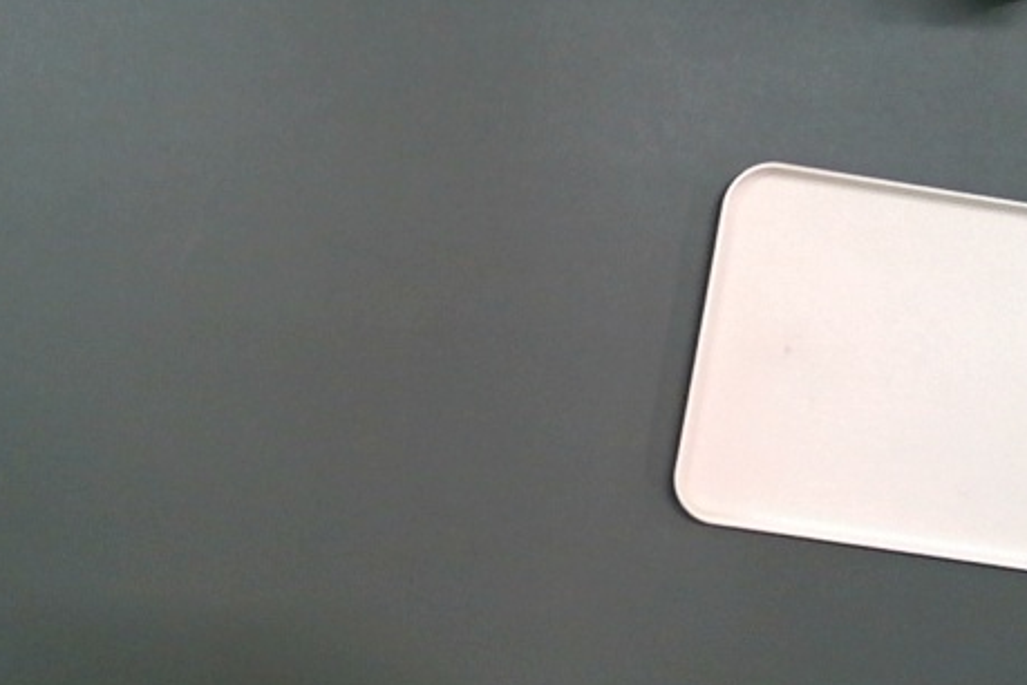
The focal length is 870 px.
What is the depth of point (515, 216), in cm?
61.2
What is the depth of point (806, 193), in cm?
60.9
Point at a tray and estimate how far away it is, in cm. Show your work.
Position in the image: (945, 374)
Edges: (918, 555), (975, 197)
Apparent size = √((975 − 918)² + (555 − 197)²) = 363 px
Physical size ≈ 26.2 cm
Depth = focal length × physical size / apparent size = 870 × 26.2 / 363 = 62.8 cm
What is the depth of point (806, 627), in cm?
64.4
